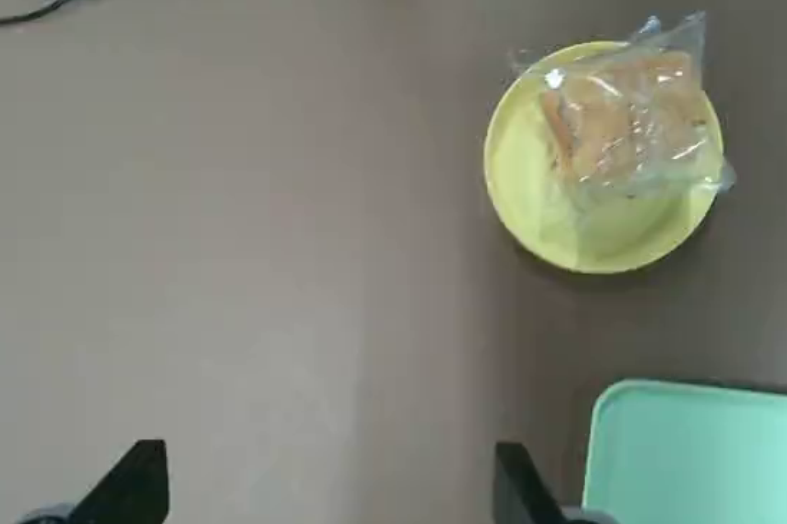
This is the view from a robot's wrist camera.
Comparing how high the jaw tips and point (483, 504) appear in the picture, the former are higher.
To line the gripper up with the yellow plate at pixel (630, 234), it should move 225 millimetres right and 41 millimetres up.
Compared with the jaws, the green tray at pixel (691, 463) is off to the right.
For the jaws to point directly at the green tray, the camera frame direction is down.
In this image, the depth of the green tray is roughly 462 millimetres.
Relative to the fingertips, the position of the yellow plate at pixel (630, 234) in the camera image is higher.
